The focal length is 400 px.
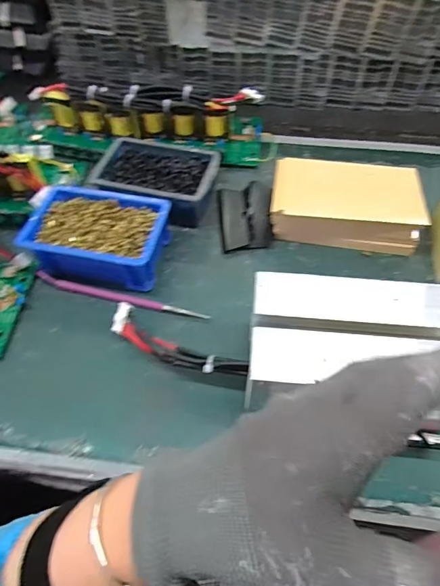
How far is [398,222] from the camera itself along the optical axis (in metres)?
0.448

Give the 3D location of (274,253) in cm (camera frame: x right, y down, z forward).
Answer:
(6.6, -4.8, 47.8)

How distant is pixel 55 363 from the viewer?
0.397 meters

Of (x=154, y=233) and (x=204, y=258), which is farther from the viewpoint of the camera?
(x=204, y=258)

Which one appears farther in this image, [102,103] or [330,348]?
[102,103]

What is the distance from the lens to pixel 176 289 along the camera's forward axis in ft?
1.469

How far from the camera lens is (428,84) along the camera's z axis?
60.9 centimetres

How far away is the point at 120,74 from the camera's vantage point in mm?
686

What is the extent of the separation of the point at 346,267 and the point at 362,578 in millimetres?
348

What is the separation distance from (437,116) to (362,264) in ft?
1.184

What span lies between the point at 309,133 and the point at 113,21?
346 mm

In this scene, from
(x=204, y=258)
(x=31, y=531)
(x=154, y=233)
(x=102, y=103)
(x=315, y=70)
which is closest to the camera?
(x=31, y=531)

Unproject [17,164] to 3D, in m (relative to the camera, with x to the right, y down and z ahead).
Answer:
(-0.250, -0.159, 0.488)

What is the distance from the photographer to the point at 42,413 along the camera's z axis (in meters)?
0.369

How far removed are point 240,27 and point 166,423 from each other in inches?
22.19

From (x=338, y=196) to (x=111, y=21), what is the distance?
454mm

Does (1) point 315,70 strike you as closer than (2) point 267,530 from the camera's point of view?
No

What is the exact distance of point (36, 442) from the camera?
0.353 m

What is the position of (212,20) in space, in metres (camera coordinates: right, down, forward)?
(-0.010, -0.400, 0.581)

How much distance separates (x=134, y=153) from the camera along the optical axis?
0.522 meters

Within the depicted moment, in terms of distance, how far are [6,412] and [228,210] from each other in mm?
332

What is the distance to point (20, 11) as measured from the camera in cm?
65.6

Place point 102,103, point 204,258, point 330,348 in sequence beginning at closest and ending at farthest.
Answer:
point 330,348
point 204,258
point 102,103
